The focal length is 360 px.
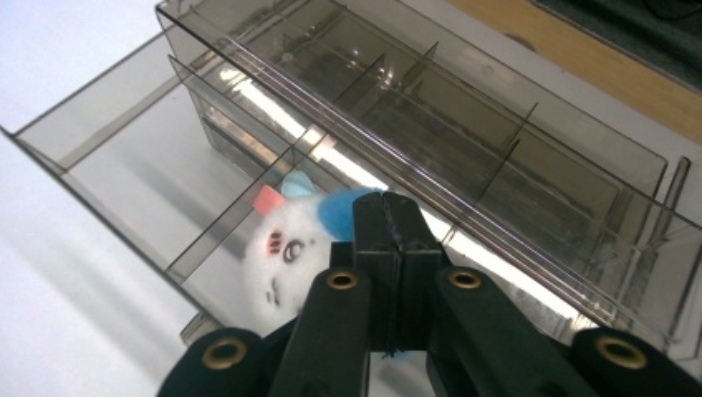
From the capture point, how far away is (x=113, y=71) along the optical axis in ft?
0.459

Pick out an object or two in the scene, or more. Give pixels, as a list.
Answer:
- small white toy [285,255]
- smoky clear organizer [464,108]

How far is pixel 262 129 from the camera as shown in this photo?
171 mm

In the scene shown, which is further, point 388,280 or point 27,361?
point 27,361

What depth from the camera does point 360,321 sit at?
5.8 cm

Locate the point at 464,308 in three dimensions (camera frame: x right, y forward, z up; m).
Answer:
(0.019, 0.061, -0.019)

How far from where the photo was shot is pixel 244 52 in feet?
0.468

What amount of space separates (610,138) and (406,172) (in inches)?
5.85

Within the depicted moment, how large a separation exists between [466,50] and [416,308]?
0.193 metres

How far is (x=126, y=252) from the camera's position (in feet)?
0.673

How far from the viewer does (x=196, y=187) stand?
0.227m

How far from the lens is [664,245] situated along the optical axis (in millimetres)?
150

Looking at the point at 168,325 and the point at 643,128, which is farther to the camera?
the point at 643,128

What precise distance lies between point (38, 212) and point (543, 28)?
429 mm

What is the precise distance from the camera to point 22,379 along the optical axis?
174 mm

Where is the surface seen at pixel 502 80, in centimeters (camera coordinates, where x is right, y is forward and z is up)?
(9.2, 21.8, 7.2)

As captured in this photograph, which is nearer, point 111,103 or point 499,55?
point 111,103

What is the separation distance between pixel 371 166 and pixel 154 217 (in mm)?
156
